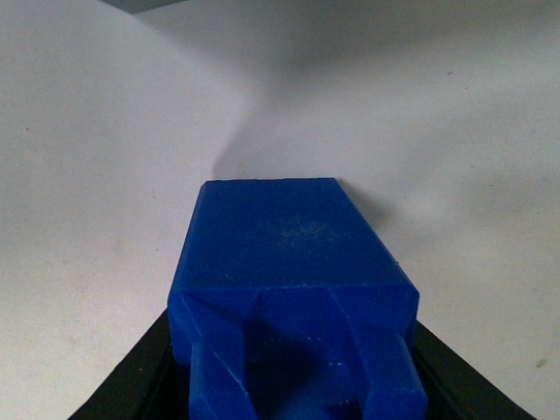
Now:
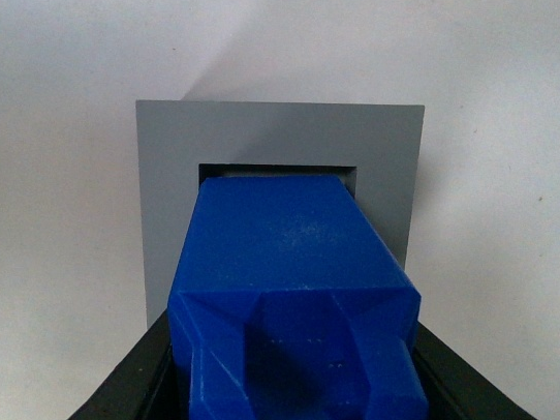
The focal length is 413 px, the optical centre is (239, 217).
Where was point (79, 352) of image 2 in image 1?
[4, 215]
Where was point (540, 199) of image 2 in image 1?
out of view
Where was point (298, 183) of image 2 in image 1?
moved
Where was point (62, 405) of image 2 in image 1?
[13, 307]
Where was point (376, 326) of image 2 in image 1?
on the gripper
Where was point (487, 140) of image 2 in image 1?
out of view
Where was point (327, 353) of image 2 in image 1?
on the gripper
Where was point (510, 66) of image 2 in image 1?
out of view
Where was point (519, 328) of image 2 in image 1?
out of view
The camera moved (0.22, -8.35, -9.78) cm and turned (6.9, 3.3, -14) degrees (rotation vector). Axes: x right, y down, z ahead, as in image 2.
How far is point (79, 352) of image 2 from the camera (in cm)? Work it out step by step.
Match in image 1: (4, 215)
Lens distortion: small
With the camera's turn undone = (4, 215) rotated by (-6.9, -3.3, 14) degrees = (-26, 203)
Disparity in y = 203 − 352 = -149 px
Pixels from centre = 203 − 217 = -14 px
Depth = (focal length × move down − pixels from centre × move ahead) / disparity = (413 × (-8.35) − (-14) × (-9.78)) / (-149) = (-3448.55 − 136.92) / (-149) = -3585.47 / (-149) = 24.1 cm
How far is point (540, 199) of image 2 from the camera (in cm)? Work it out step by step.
Match in image 1: out of view, so can't triangulate
Depth by eye ≈ 22.3 cm
